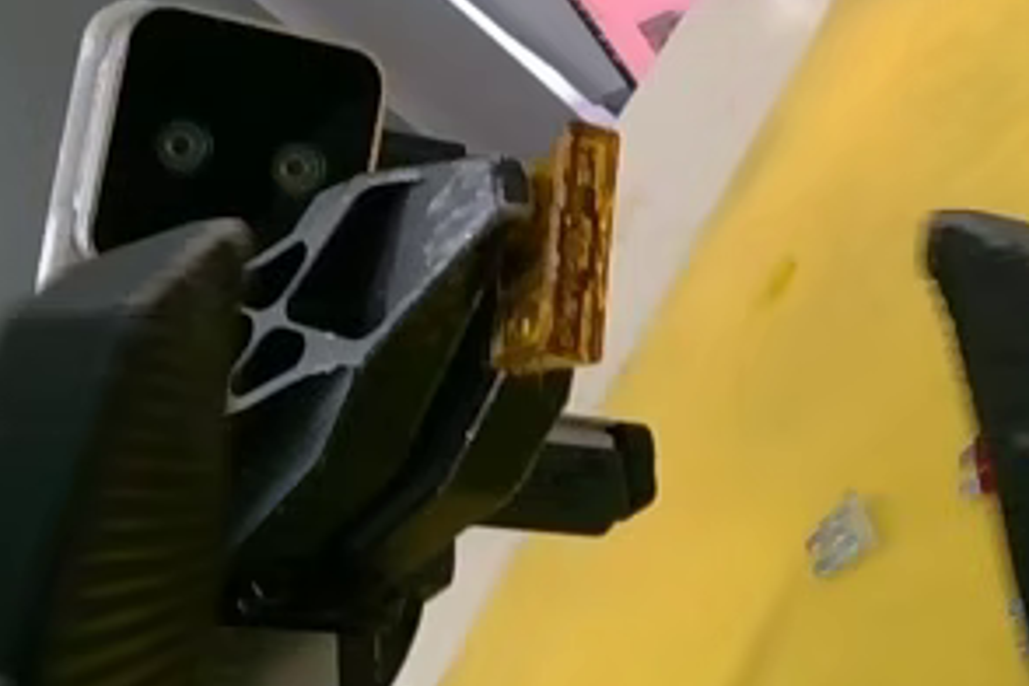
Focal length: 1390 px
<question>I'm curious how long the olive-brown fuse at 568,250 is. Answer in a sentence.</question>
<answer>It's about 21 mm long.</answer>
